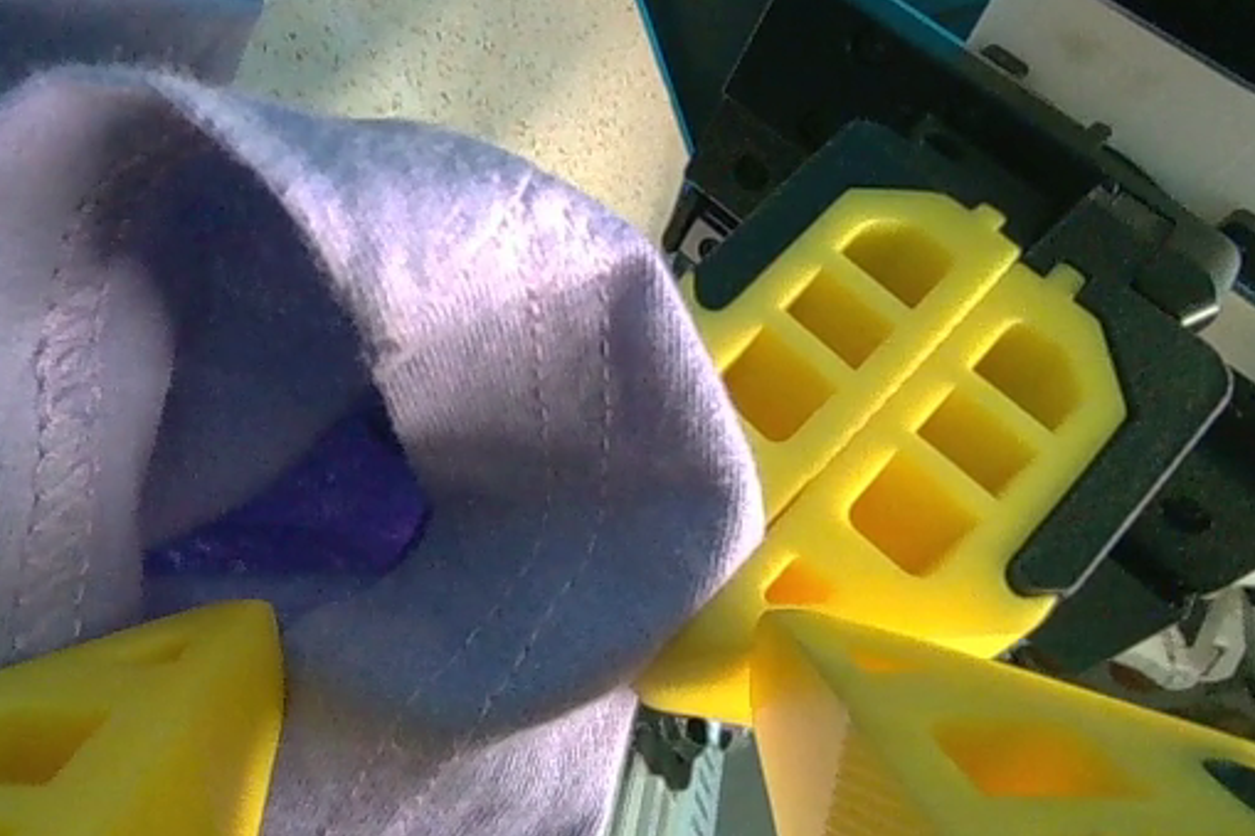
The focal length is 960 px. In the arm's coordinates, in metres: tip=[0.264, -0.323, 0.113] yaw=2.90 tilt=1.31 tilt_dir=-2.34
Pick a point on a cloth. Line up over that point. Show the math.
Cloth: at (501, 462)
Spot straight below the gripper: (518, 654)
Error right in the picture ≈ -0.014 m
Error up in the picture ≈ 0.014 m
Picture right, in the arm's axes = (cos(yaw), sin(yaw)) = (cos(2.90), sin(2.90)) = (-0.971, 0.239)
Picture up, in the arm's axes = (-sin(yaw), cos(yaw)) = (-0.239, -0.971)
Move = error right × picture right + error up × picture up = -0.014 × (-0.971, 0.239) + 0.014 × (-0.239, -0.971) = (0.010, -0.017) m
New position = tip + move = (0.264, -0.323) + (0.010, -0.017) = (0.274, -0.340) m
Length of the move = √(0.010² + (-0.017)²) = 0.01972 m
Already lined up (within 0.02 m)? 0.01972 < 0.02, so yes
